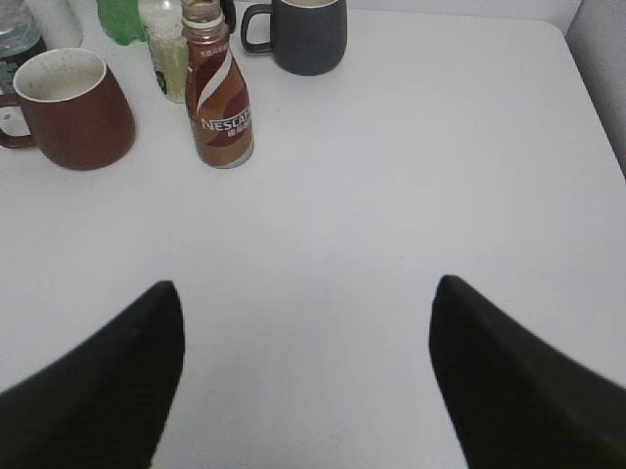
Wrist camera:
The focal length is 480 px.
If the cup near (81, 106) and the bottle near (218, 100) were packed into a tray keeping their left-to-right order from the photo, which end would the cup near (81, 106) go in, right or left? -> Left
If the photo is flipped horizontally, on which side of the cup near (81, 106) would the bottle near (218, 100) appear: right or left? -> Left
